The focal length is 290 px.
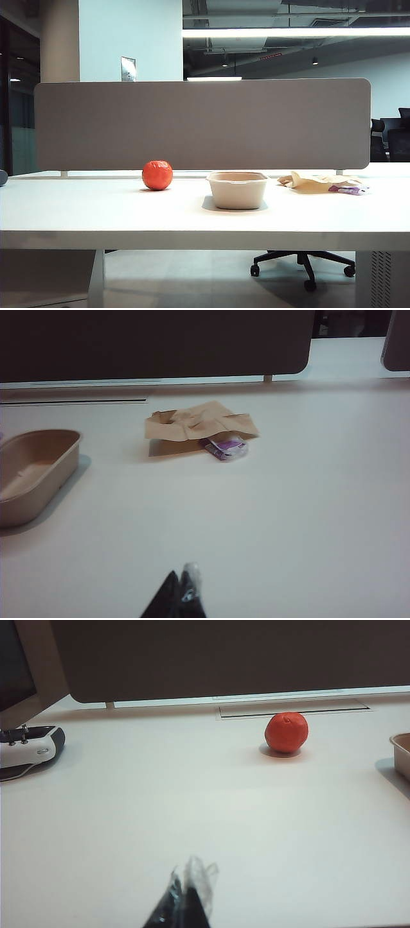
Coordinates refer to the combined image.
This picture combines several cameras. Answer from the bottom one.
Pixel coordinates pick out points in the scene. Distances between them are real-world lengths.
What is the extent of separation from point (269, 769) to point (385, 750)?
222mm

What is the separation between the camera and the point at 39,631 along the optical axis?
1.955m

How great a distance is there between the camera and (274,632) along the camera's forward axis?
744 mm

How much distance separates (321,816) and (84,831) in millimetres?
299

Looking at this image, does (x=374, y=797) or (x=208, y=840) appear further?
(x=374, y=797)

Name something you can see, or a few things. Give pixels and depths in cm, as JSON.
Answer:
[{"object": "orange", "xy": [287, 732], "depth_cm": 49.6}]

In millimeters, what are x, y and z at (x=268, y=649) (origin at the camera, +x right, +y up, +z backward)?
(153, 327, -766)

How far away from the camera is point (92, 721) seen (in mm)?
755

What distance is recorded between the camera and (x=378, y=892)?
0.877 ft

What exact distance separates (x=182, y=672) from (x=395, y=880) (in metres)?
0.690

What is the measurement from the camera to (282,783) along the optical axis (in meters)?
0.440

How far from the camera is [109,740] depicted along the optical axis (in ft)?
2.068

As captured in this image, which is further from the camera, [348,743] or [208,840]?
[348,743]

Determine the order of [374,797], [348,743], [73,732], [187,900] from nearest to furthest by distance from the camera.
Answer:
[187,900]
[374,797]
[348,743]
[73,732]

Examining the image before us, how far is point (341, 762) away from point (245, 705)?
38.2 centimetres

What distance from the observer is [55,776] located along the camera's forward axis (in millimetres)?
497

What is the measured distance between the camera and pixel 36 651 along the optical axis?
2035 millimetres

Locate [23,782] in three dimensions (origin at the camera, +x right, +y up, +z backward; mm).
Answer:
(-311, -12, -486)
